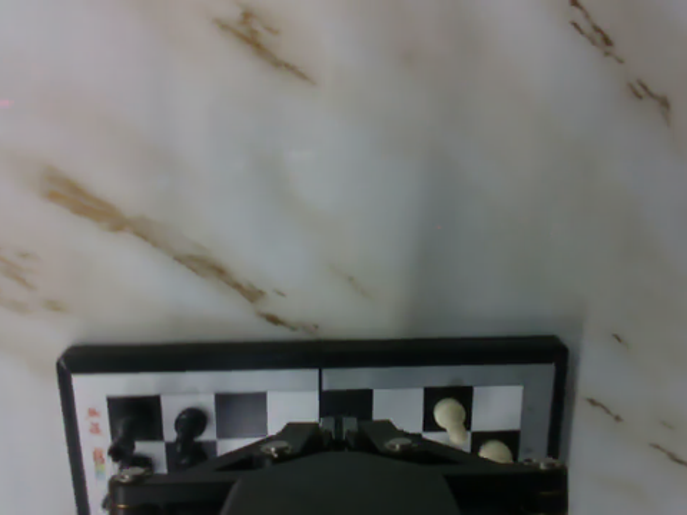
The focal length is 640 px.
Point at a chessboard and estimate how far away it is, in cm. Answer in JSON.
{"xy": [258, 385], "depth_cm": 27.1}
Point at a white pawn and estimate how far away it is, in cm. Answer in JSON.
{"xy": [450, 414], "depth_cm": 27.5}
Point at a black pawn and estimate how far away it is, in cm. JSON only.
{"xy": [192, 419], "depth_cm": 26.9}
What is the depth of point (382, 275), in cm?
27.6
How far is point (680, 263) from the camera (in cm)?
28.5
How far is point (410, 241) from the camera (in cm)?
27.3
